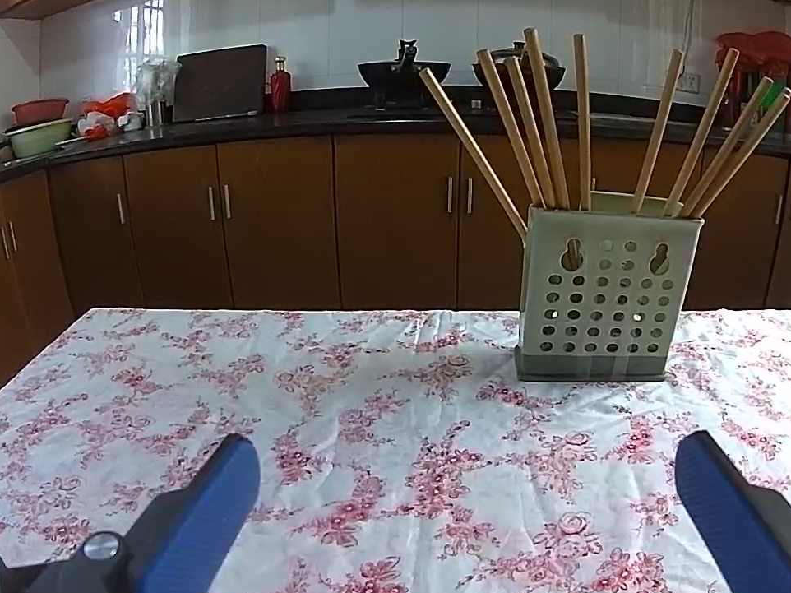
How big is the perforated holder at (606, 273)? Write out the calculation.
Physical span ≈ 15.6 cm
Edges: (599, 380), (618, 194)
Apparent span = √((618 - 599)² + (380 - 194)²) = 187 px
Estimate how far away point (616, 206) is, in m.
0.40
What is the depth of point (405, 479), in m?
0.30
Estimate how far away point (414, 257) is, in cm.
157.7
